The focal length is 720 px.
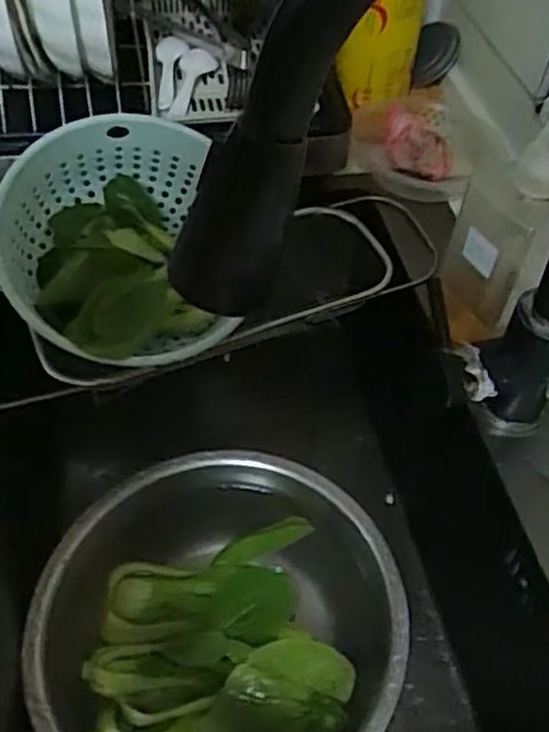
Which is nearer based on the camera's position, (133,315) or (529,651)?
(133,315)

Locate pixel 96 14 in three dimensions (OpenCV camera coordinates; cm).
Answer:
(-15.2, -30.0, 60.4)

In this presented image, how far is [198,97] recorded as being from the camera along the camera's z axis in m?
0.707

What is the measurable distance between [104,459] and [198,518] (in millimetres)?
191

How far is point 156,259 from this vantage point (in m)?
0.616

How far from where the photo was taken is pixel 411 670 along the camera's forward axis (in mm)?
643

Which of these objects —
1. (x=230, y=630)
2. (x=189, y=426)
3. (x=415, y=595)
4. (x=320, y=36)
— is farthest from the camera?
(x=189, y=426)

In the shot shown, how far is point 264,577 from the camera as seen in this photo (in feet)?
1.992

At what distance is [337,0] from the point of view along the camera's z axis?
249 millimetres

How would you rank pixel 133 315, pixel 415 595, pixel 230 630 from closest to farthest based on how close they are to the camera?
1. pixel 133 315
2. pixel 230 630
3. pixel 415 595

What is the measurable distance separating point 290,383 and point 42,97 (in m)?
0.402

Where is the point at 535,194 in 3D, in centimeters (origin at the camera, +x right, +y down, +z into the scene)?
(18.0, -11.9, 48.0)

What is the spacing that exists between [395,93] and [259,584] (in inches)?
21.18

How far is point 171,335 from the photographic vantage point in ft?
2.026

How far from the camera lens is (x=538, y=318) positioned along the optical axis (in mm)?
474

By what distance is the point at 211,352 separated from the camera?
24.32 inches

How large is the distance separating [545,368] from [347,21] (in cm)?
31.9

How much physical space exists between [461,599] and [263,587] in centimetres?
19.6

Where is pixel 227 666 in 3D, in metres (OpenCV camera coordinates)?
(-0.034, 0.223, 0.560)

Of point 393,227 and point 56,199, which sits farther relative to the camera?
point 393,227

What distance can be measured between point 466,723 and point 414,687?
50 millimetres

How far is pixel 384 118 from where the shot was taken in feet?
2.581
